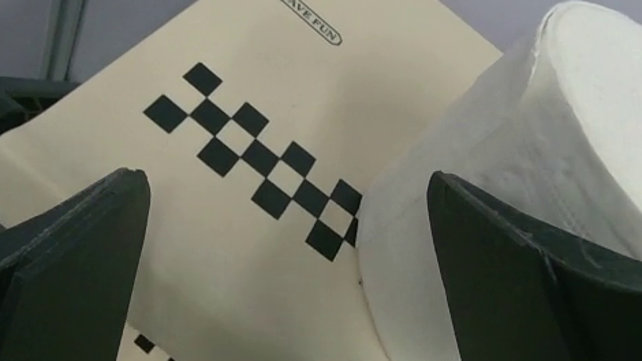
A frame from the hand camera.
the bare white roll at (x=596, y=127) left-right relation to gripper: right
the bare white roll at (x=596, y=127) camera distance (cm): 12.3
